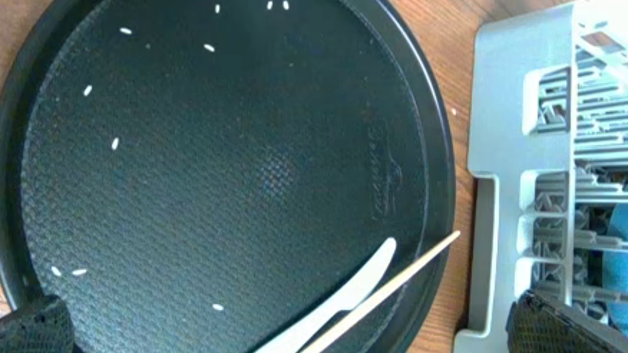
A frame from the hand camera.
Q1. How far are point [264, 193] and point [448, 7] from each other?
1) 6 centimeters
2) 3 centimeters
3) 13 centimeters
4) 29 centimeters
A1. 4

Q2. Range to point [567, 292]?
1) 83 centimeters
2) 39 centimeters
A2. 2

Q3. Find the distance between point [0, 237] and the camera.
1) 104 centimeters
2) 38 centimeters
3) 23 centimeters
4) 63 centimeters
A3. 3

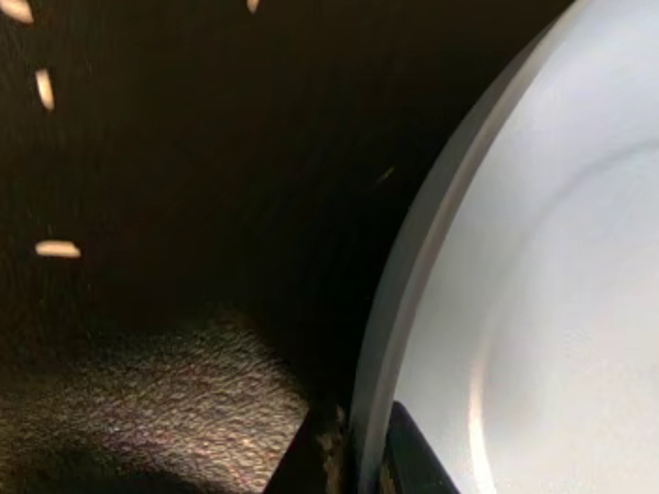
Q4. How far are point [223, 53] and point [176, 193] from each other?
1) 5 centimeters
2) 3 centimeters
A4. 2

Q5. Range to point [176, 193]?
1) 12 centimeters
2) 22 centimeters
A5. 1

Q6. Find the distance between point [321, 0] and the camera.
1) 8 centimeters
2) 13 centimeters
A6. 2

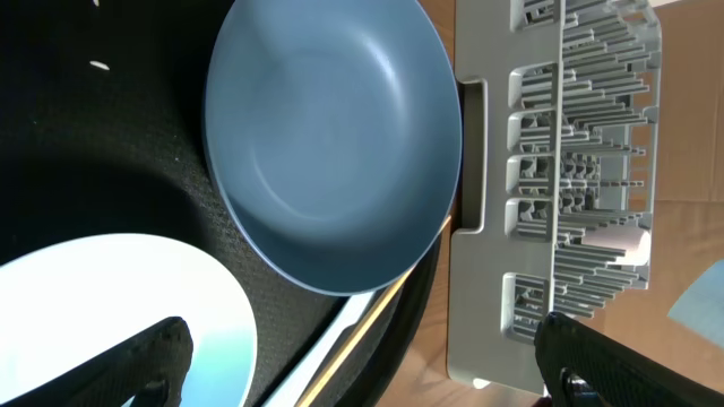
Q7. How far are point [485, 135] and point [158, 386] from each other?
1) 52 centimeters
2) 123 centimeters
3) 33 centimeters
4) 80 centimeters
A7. 3

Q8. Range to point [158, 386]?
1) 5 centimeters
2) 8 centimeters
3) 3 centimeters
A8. 2

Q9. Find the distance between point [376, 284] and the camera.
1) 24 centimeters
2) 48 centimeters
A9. 1

